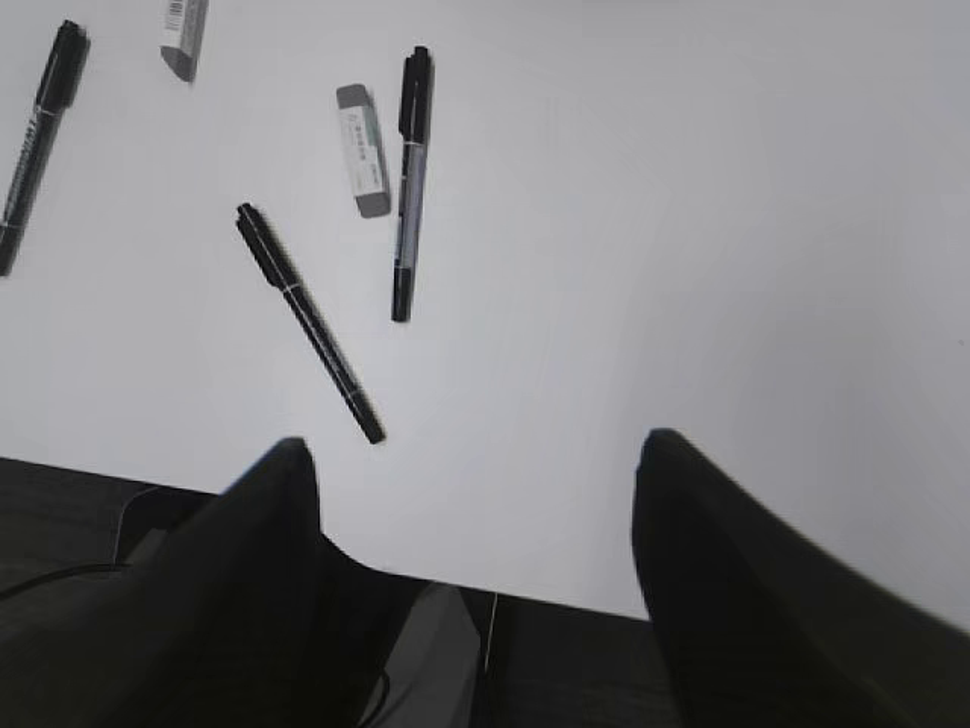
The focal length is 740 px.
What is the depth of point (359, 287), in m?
0.383
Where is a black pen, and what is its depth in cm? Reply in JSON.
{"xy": [250, 223], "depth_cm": 37.7}
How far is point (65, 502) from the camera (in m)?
1.205
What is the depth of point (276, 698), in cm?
10.0
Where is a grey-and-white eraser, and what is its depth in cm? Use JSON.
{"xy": [358, 120], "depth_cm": 37.3}
